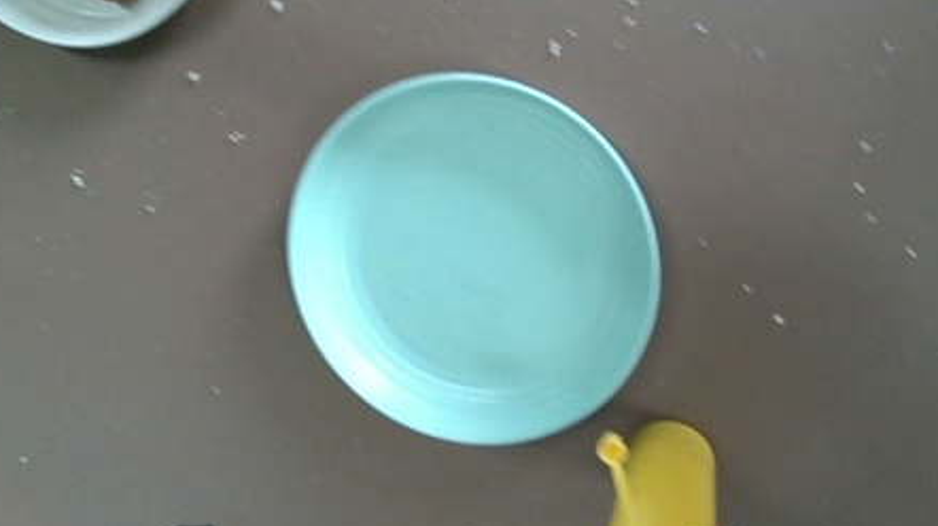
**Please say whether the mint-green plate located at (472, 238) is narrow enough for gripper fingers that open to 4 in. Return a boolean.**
false

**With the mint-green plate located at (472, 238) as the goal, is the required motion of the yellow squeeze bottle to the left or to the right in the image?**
left

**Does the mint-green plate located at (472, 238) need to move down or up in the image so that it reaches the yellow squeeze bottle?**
down

